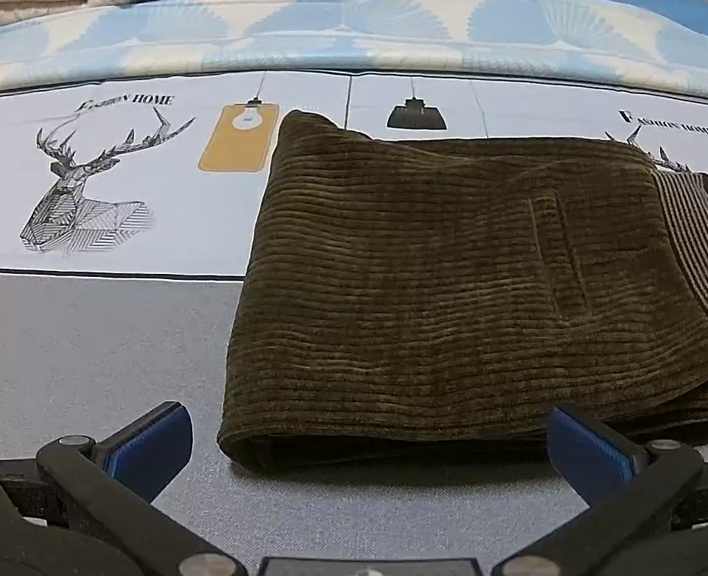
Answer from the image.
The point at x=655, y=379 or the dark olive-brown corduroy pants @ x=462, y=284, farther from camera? dark olive-brown corduroy pants @ x=462, y=284
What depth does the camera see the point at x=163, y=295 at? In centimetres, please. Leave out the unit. 35.8
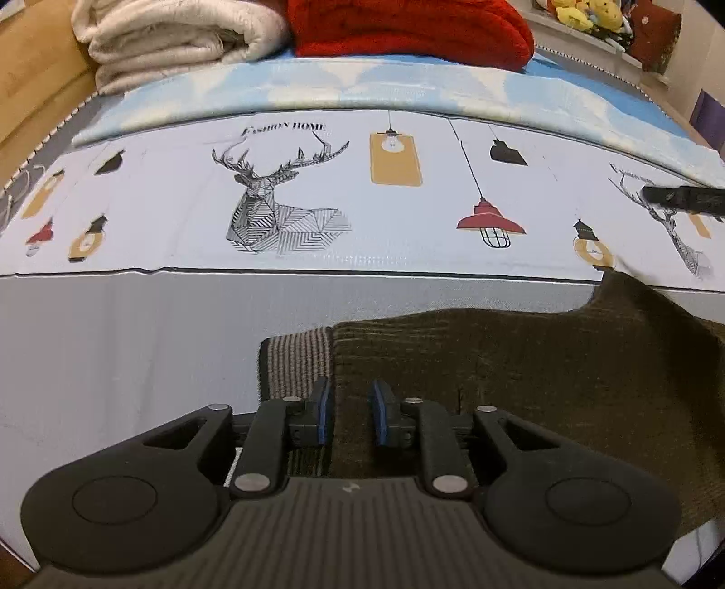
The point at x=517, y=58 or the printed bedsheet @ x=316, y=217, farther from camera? point at x=517, y=58
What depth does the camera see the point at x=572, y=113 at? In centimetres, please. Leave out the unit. 50.5
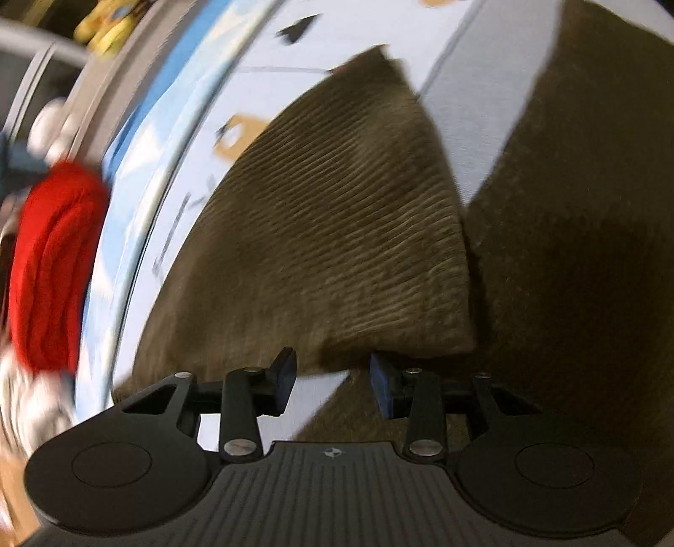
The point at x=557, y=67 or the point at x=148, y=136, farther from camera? point at x=148, y=136
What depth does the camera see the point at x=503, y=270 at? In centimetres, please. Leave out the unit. 13.0
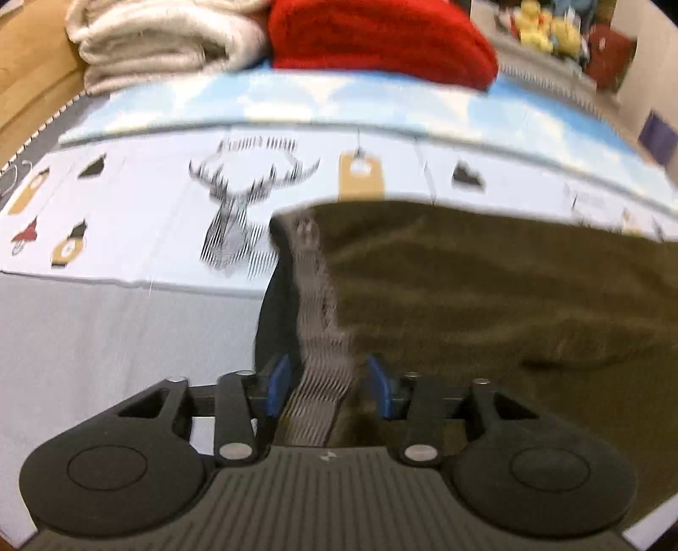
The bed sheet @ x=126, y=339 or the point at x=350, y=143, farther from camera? point at x=350, y=143
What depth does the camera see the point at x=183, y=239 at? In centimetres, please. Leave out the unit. 32.1
